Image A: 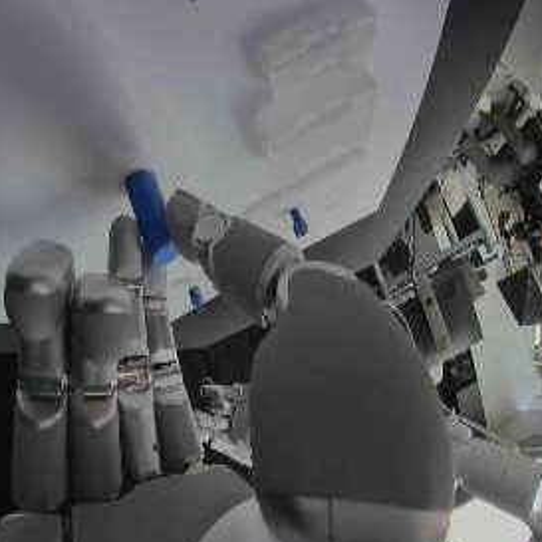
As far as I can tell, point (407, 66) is 15.3 cm from the camera.
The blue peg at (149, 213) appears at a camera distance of 11.4 cm.
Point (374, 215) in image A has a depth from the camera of 40.1 cm.
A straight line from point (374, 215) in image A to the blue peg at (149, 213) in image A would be 36.1 cm long.
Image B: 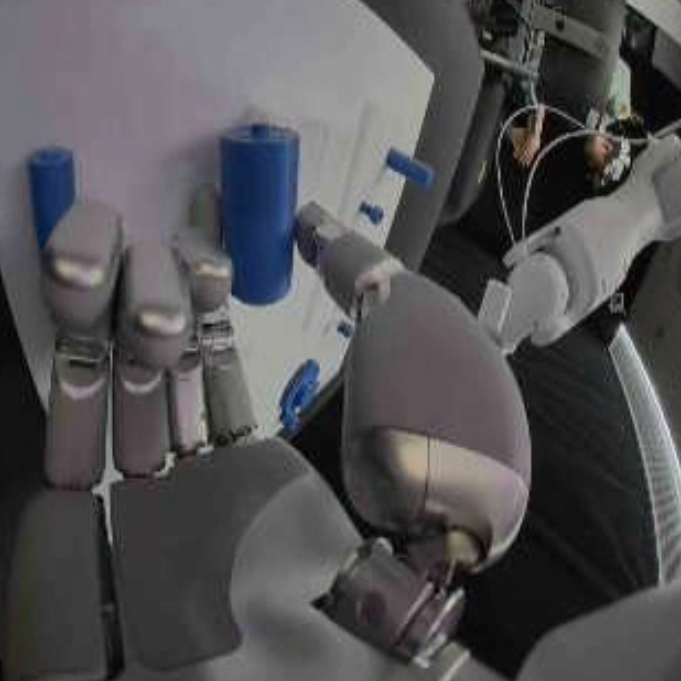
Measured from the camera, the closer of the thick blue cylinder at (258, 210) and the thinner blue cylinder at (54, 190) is the thinner blue cylinder.
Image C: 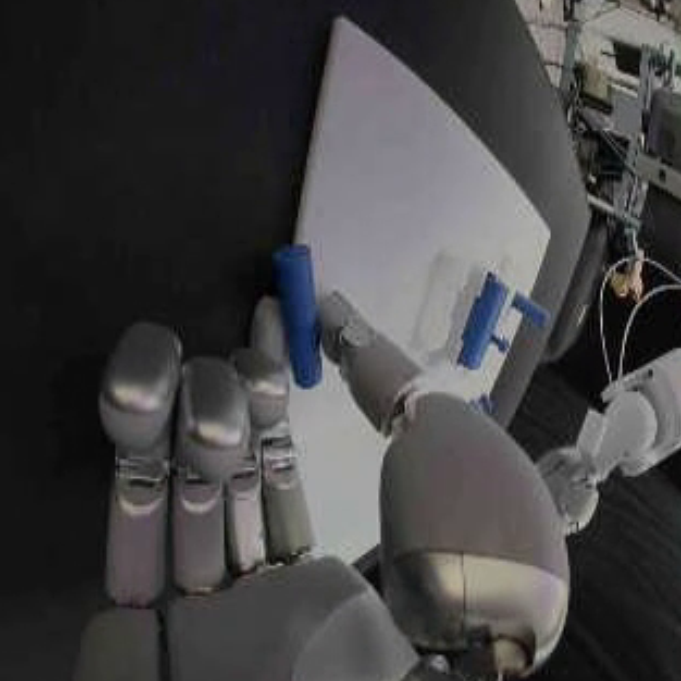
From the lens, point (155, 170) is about 7.8 cm away.
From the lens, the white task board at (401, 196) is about 14.8 cm away.
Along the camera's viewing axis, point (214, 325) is 11.3 cm out.
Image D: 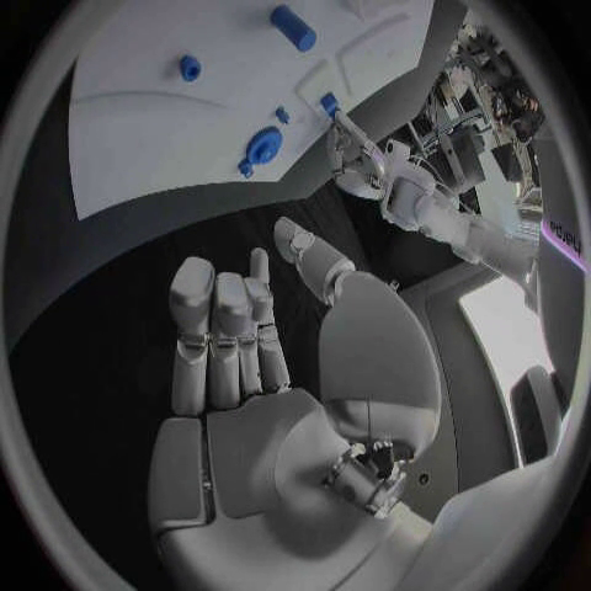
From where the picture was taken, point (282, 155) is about 28.8 cm away.
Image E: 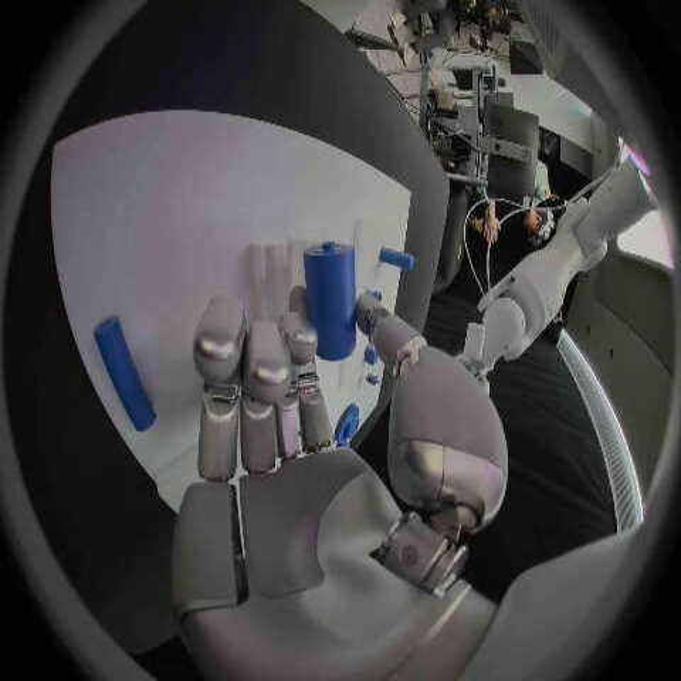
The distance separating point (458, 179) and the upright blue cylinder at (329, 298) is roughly 130.3 cm.
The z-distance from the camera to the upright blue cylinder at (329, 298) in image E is 11.5 cm.
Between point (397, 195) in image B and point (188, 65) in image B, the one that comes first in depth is point (188, 65) in image B.
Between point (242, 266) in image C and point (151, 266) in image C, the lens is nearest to point (151, 266) in image C.
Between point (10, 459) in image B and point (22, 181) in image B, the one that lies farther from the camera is point (10, 459) in image B.
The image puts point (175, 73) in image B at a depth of 7.8 cm.
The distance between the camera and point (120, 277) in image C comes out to 8.2 cm.
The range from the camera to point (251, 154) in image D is 20.8 cm.
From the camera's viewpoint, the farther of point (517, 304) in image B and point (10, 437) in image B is point (517, 304) in image B.
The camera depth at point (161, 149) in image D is 10.9 cm.
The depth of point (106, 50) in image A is 7.3 cm.
